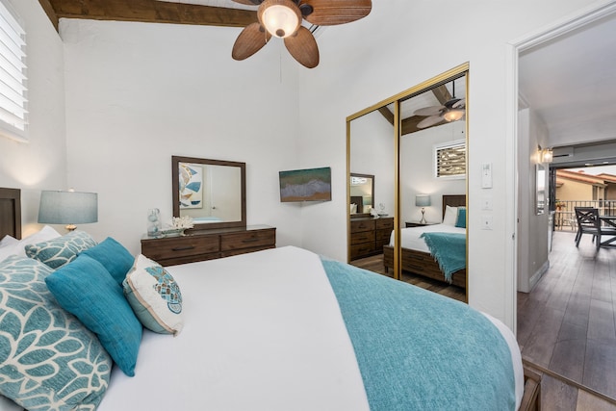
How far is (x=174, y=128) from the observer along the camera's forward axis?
286 cm

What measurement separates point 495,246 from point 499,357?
1173 mm

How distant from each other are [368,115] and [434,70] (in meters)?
0.83

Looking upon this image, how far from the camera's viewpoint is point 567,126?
3857mm

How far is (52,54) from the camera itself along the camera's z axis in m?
2.11

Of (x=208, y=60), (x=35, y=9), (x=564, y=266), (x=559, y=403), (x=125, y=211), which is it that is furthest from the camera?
(x=564, y=266)

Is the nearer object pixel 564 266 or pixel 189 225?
pixel 189 225

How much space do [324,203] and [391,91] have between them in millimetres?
1654

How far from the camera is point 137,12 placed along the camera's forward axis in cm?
265

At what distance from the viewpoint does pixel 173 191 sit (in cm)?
282

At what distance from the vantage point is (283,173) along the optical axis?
3570mm

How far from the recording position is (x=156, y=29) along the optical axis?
9.14 feet

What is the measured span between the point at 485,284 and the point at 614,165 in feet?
22.2

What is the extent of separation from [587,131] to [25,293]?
635cm

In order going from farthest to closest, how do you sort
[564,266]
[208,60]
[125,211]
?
[564,266] → [208,60] → [125,211]

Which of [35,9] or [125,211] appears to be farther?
[125,211]

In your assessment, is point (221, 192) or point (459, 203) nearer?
point (459, 203)

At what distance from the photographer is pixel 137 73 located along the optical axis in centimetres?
266

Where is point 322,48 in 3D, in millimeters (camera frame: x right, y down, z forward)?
(214, -2246, 3422)

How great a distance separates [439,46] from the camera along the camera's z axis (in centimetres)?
207

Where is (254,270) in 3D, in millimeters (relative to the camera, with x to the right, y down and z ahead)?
(-358, 438, 1600)

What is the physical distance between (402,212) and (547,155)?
3044mm

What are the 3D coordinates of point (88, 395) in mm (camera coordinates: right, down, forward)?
(-534, 461, 581)
